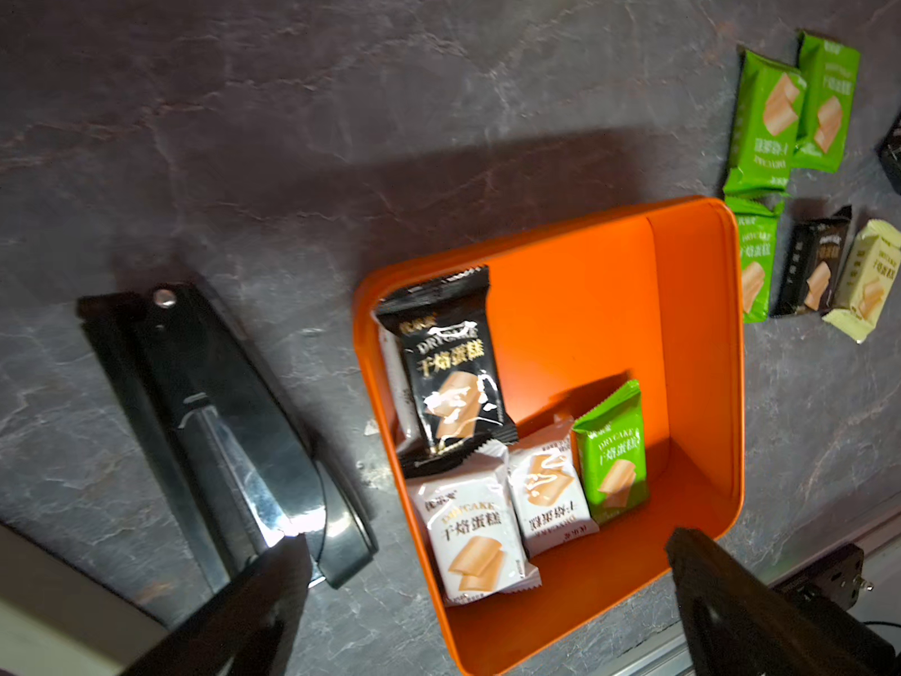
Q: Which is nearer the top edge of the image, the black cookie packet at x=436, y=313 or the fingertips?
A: The black cookie packet at x=436, y=313 is nearer the top of the image than the fingertips.
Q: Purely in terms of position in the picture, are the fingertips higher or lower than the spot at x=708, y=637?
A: The fingertips are higher in the picture.
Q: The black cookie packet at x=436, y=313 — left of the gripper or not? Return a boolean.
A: True
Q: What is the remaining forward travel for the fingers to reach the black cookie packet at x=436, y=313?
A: About 8.9 centimetres.
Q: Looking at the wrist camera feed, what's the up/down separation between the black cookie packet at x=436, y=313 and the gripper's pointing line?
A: Estimate: 2.1 centimetres up.
